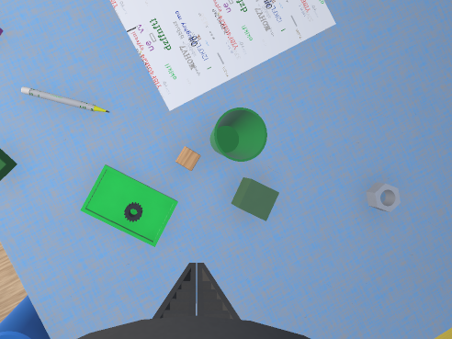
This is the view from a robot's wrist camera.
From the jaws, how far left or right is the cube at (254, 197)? 3 in right
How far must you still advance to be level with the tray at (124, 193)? 12 in
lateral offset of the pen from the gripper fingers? 7 in left
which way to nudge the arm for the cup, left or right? right
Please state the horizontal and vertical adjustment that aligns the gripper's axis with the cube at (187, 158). 0 in left, then 2 in up
